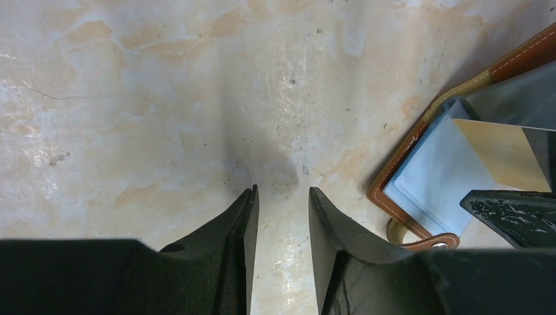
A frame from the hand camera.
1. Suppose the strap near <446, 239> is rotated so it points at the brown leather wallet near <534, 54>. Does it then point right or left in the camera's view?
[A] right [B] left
[A]
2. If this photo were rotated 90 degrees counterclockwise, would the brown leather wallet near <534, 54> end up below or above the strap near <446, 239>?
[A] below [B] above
[B]
